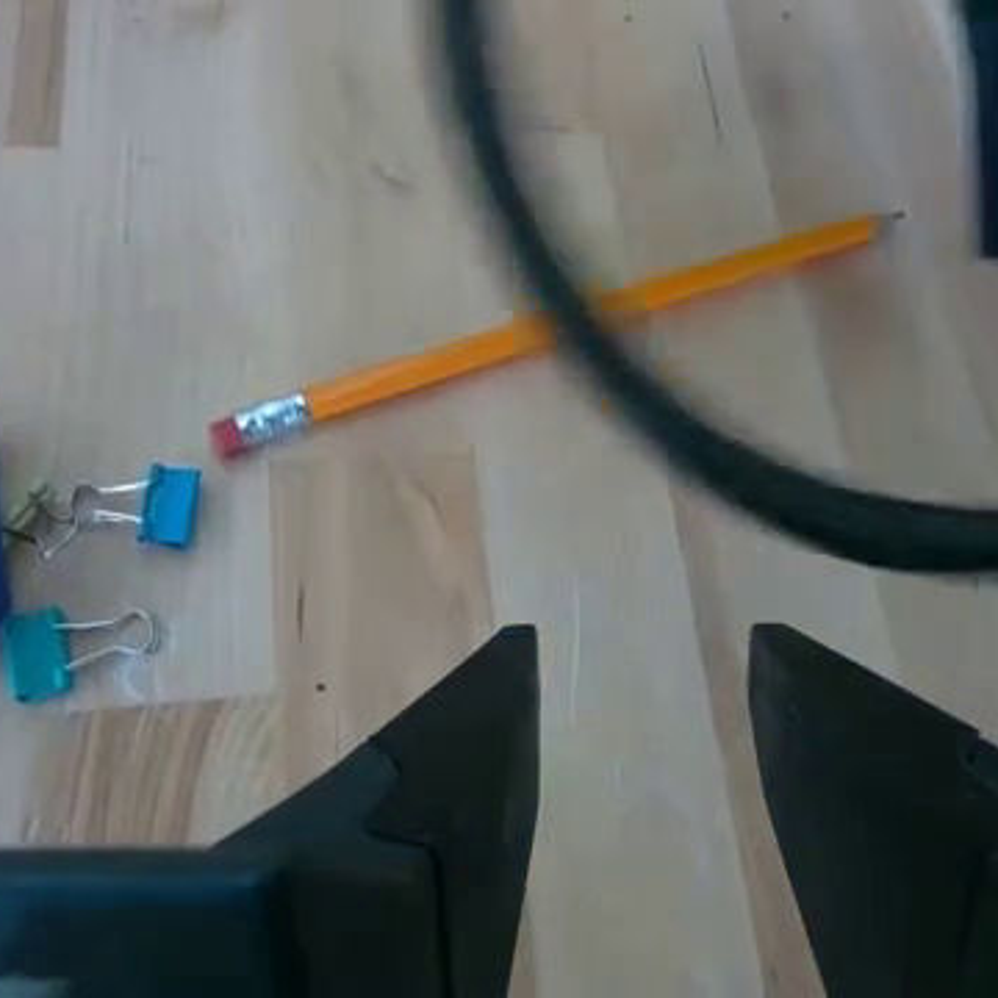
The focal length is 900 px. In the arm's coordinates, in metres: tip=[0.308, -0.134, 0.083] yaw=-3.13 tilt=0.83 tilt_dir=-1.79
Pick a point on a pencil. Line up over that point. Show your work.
Pencil: at (475, 353)
Spot straight below the gripper: (520, 770)
Offset right in the image ~ -0.015 m
Offset up in the image ~ 0.091 m
Image right, in the arm's axes = (cos(yaw), sin(yaw)) = (cos(-3.13), sin(-3.13)) = (-1.000, -0.012)
Image up, in the arm's axes = (-sin(yaw), cos(yaw)) = (0.012, -1.000)
Move = offset right * image right + offset up * image up = -0.015 * (-1.000, -0.012) + 0.091 * (0.012, -1.000) = (0.016, -0.091) m
Target = tip + move = (0.308, -0.134) + (0.016, -0.091) = (0.324, -0.225) m
Length of the move = sqrt(0.016**2 + (-0.091)**2) = 0.092 m
Already lined up (within 0.02 m)? 0.092 >= 0.02, so no
